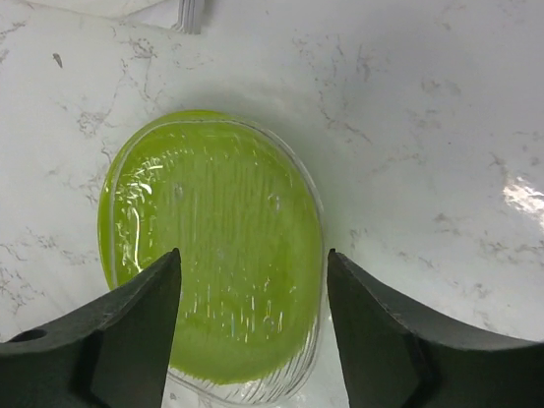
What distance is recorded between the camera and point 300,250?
18.5 centimetres

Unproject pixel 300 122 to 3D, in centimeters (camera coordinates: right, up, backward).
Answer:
(1.4, 4.1, -19.3)

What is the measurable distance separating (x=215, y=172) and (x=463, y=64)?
12.2 centimetres

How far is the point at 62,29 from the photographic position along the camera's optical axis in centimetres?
25.6

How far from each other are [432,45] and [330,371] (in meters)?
0.164

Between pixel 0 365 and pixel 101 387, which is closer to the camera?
pixel 0 365

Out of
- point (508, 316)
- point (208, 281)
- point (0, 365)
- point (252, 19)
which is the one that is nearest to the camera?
point (0, 365)

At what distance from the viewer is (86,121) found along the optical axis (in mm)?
257

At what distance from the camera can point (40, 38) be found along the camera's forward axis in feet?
0.875

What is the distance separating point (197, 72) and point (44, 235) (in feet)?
0.608

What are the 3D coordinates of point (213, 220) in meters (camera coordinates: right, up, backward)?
(-0.032, -0.009, -0.209)

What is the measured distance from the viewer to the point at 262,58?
0.646 feet

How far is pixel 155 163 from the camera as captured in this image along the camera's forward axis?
0.211 meters

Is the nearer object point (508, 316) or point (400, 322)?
point (400, 322)

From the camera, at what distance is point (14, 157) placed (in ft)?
0.975

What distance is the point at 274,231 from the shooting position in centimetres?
19.1

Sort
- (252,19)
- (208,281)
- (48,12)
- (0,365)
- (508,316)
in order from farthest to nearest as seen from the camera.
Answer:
(48,12)
(208,281)
(252,19)
(508,316)
(0,365)

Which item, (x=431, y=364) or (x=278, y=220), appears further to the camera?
(x=278, y=220)

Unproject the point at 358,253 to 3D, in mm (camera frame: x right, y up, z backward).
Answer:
(42, -24, -188)

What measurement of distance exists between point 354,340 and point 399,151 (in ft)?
0.316

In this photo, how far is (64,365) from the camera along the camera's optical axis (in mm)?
59

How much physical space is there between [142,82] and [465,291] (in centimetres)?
20.9

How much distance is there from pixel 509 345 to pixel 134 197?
7.93 inches
